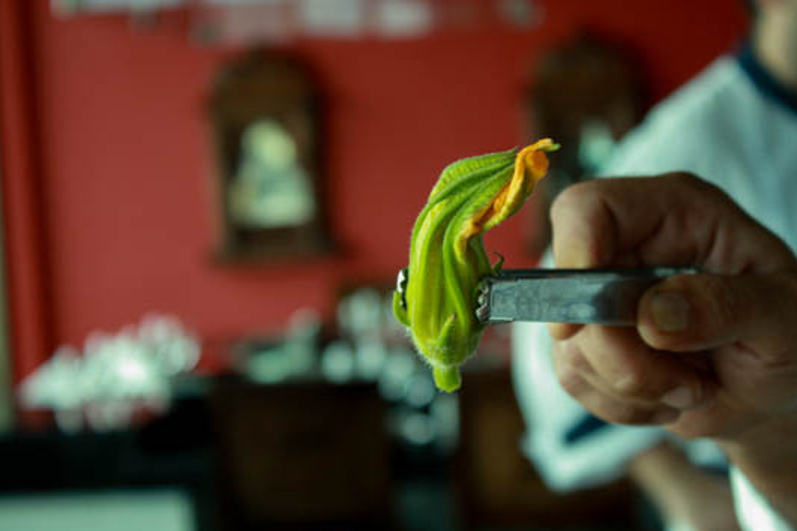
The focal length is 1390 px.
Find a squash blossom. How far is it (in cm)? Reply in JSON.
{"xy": [460, 254], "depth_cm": 47.0}
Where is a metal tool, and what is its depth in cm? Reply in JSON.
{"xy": [568, 294], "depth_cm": 46.9}
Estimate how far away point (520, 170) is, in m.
0.45
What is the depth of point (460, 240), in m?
0.47
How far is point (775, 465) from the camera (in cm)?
61.4
